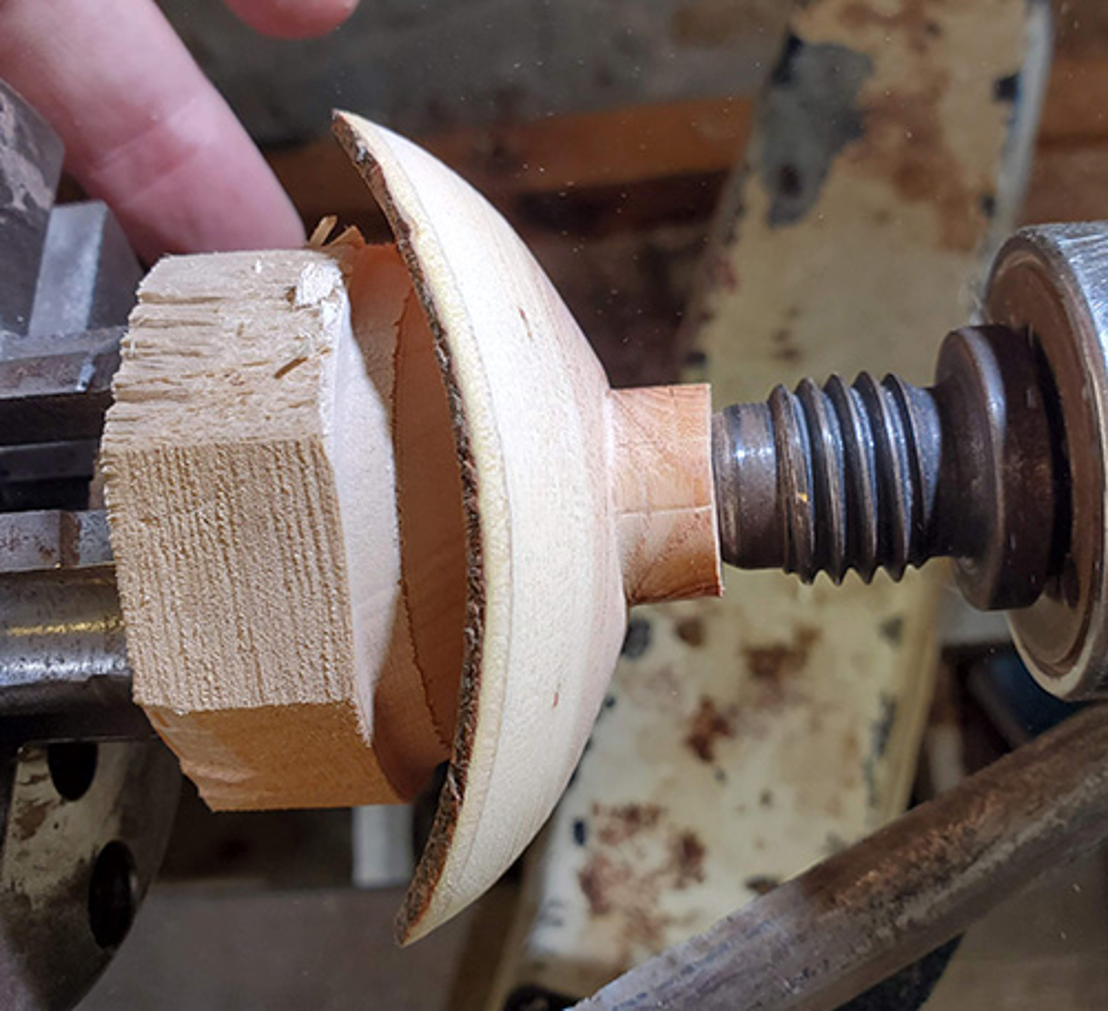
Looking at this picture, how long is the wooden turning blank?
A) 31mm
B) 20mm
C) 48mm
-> C
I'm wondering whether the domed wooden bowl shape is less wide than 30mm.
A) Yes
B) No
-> B
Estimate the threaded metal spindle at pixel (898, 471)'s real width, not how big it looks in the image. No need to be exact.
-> 20mm
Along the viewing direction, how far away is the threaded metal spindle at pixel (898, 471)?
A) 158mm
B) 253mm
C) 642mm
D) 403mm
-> A
